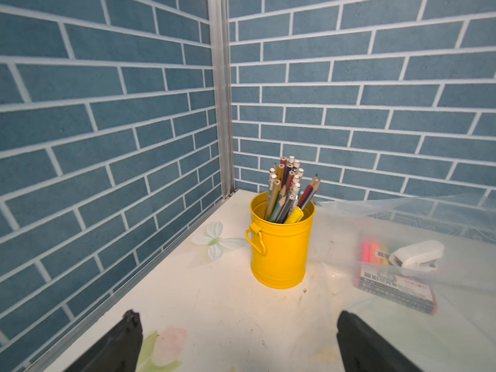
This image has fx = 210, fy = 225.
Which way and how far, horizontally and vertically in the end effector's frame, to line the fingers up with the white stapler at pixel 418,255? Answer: right by 0.309 m, down by 0.156 m
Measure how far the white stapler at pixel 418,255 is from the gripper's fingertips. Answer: about 0.408 m
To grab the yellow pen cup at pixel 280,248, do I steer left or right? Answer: right
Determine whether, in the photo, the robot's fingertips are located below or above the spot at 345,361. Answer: above
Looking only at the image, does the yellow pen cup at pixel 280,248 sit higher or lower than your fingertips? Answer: higher
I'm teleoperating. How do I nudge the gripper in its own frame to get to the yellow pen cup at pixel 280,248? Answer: right by 0.055 m, down by 0.096 m, forward by 0.158 m
